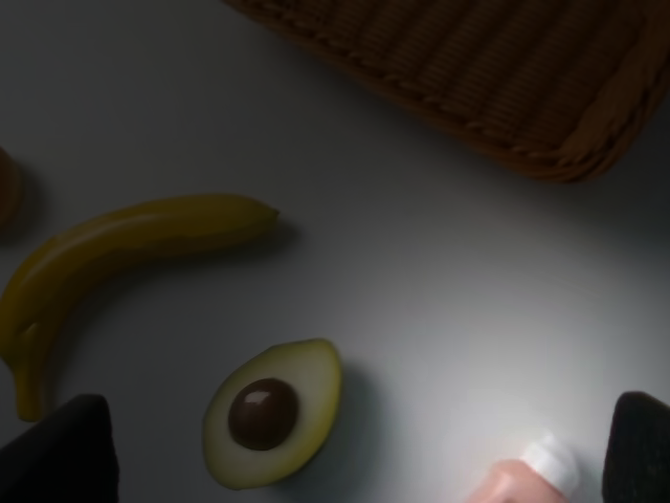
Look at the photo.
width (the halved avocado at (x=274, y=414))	8.9 cm
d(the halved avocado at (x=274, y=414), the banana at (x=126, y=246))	12.7 cm
